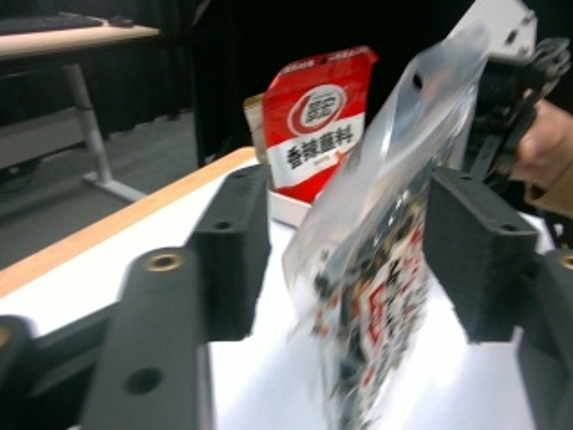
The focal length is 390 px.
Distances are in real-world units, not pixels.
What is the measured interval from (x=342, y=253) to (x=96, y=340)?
0.318 feet

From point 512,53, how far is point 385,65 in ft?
3.101

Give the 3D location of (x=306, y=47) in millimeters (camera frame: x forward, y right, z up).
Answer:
(1270, 67, 542)

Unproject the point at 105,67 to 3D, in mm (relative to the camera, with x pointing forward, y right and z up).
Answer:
(2246, -984, 809)

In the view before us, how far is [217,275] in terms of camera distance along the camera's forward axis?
0.083 m

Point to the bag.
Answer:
[375,261]

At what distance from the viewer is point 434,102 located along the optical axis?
0.519 ft

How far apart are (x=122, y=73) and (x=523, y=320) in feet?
8.501

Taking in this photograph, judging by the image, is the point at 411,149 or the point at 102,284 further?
the point at 102,284

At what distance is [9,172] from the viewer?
198.1cm

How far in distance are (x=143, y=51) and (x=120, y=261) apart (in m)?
1.025

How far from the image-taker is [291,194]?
51.6 cm

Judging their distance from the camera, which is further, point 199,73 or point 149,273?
point 199,73

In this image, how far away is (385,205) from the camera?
0.502 feet

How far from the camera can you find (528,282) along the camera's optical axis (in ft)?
0.242

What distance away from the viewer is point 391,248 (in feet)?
0.546

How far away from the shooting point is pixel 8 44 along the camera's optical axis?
1.112m

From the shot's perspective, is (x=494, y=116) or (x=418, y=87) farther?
(x=494, y=116)
